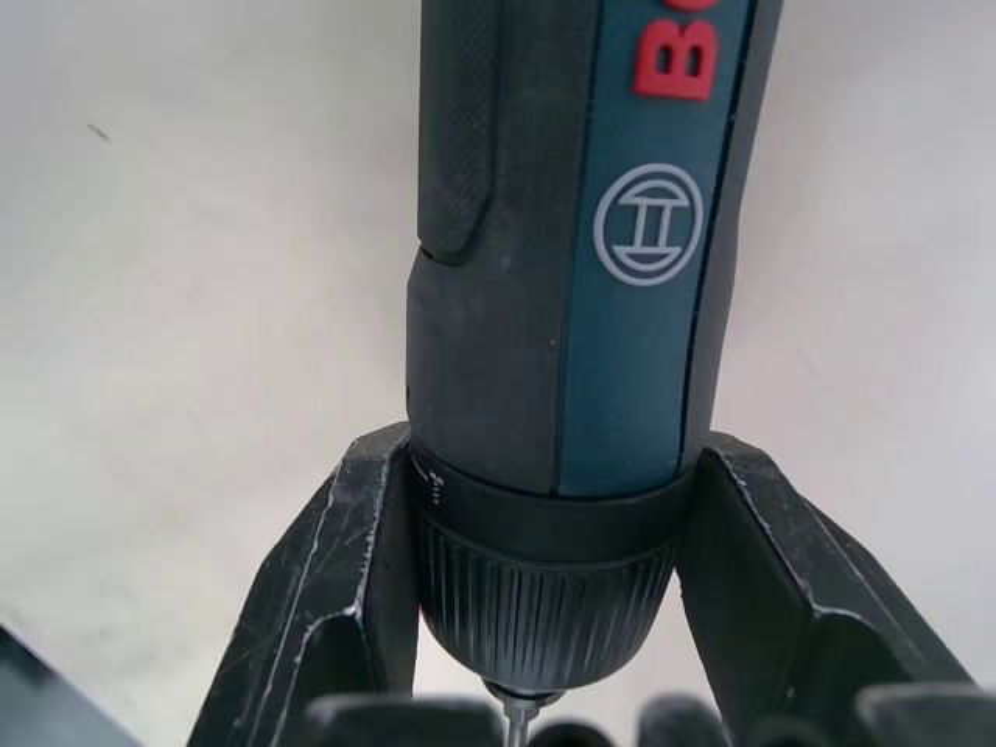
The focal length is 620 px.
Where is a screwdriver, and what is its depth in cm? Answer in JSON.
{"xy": [585, 125], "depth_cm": 5.8}
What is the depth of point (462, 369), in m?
0.07
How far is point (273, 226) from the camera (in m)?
0.10
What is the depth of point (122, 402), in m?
0.11
